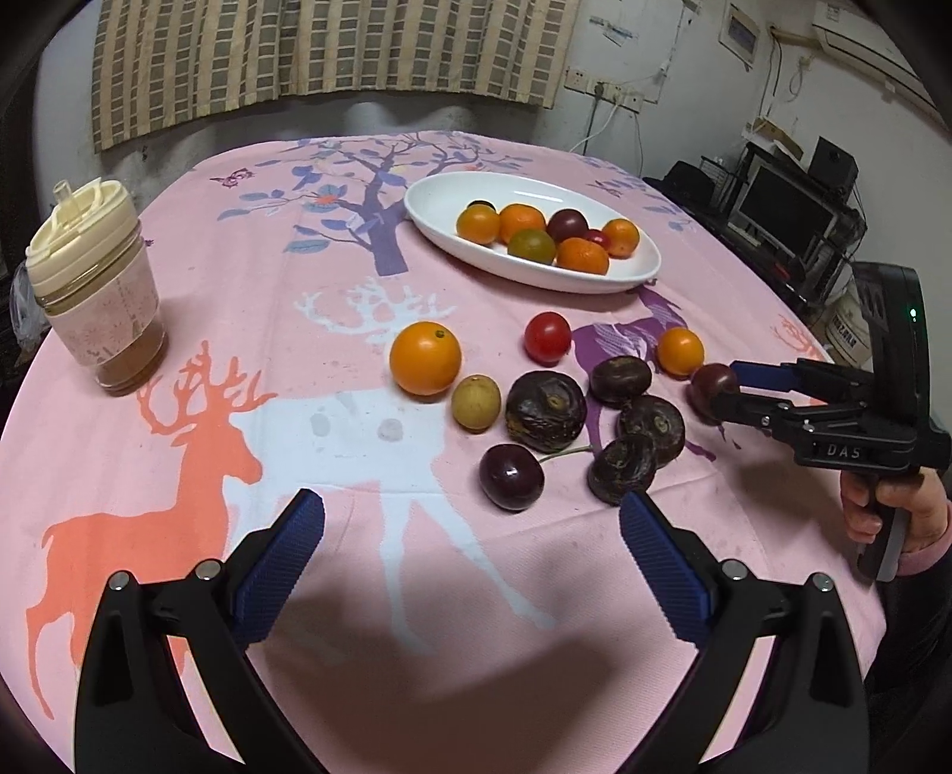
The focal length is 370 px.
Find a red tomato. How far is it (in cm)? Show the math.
Position in the image: (547, 340)
Edges: (529, 356), (565, 320)
Span in pixels = sqrt((565 - 529)^2 + (356 - 320)^2) = 51 px
Real span: about 3.2 cm
Distance = focal length * real span / span in pixels = 370 * 3.2 / 51 = 23.2 cm
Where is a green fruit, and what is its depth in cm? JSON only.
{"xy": [530, 243], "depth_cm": 25.8}
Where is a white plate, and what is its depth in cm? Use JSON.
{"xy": [434, 200], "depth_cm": 34.2}
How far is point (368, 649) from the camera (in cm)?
11.0
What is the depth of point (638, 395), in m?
0.20
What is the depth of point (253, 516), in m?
0.13
